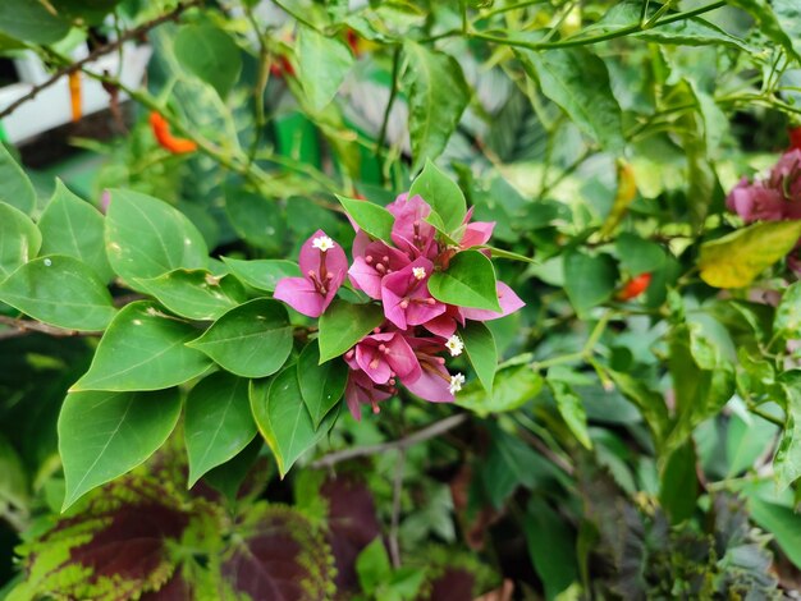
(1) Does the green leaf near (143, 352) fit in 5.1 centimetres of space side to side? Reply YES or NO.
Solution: YES
